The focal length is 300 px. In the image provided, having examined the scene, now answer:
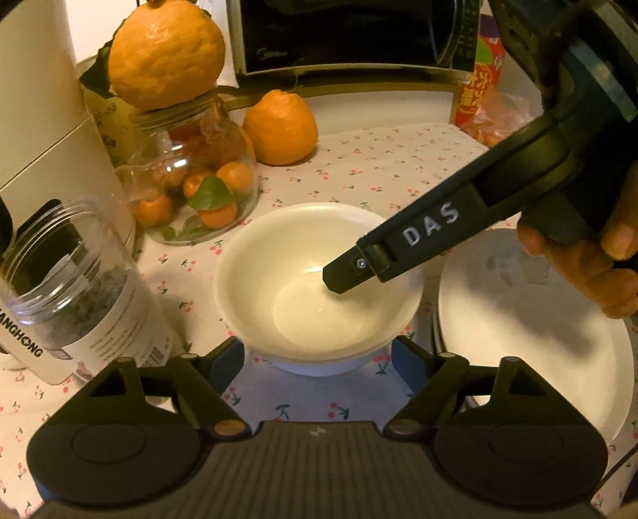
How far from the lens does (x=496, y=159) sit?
73 mm

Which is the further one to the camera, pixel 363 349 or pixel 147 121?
pixel 147 121

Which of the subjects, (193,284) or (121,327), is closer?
(121,327)

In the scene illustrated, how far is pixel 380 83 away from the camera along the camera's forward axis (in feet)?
1.398

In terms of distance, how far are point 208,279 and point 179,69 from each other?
163 mm

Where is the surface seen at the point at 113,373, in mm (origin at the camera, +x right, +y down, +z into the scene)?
(-65, 33, 75)

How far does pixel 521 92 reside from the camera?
59.3 centimetres

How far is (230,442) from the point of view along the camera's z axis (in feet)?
0.174

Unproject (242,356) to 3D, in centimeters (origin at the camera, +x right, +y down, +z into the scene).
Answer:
(-3.3, 3.8, 12.6)

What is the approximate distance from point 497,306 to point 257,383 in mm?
170

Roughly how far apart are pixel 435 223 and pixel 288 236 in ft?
0.389

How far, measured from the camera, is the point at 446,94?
0.493 meters

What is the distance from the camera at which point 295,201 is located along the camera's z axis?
300 mm

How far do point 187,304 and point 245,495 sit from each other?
0.633 feet

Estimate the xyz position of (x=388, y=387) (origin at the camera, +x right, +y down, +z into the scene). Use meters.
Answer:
(0.044, 0.070, 0.165)

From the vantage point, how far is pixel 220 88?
1.247ft

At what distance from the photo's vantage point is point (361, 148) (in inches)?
15.72

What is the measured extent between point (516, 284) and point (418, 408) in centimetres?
17.8

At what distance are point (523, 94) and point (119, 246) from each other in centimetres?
98.8

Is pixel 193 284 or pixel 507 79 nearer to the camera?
pixel 193 284

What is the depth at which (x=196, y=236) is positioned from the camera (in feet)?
0.841

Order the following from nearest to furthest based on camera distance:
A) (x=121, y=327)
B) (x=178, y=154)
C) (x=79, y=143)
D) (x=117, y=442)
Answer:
(x=117, y=442)
(x=121, y=327)
(x=79, y=143)
(x=178, y=154)

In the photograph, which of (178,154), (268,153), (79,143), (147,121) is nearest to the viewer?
(79,143)
